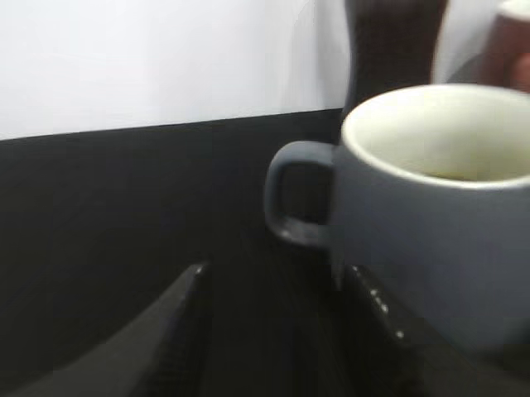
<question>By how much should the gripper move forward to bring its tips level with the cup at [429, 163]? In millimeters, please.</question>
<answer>79 millimeters.</answer>
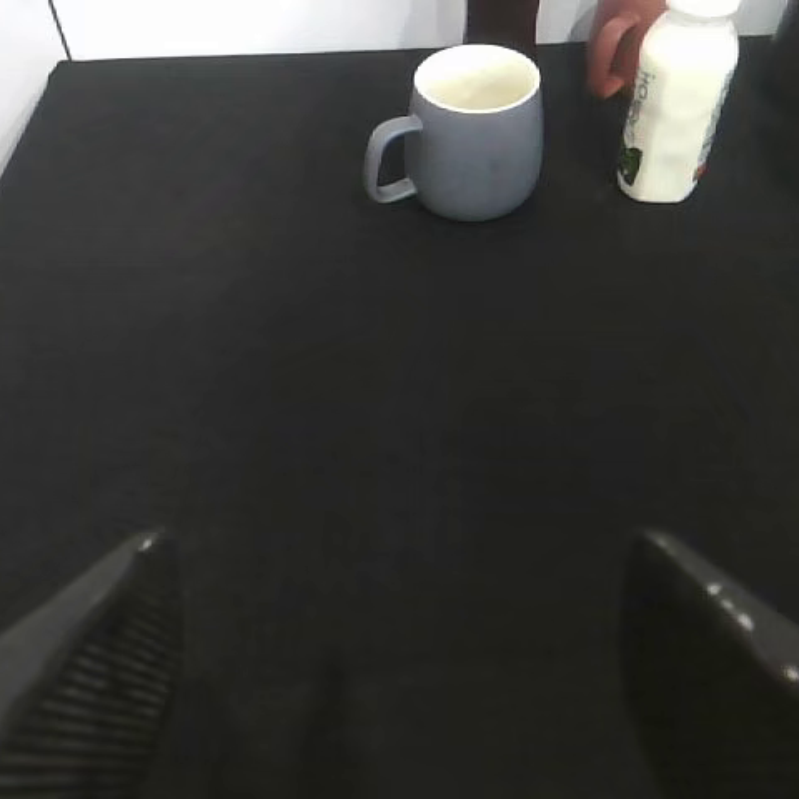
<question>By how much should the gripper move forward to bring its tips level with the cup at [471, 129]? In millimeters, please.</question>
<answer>398 millimeters.</answer>
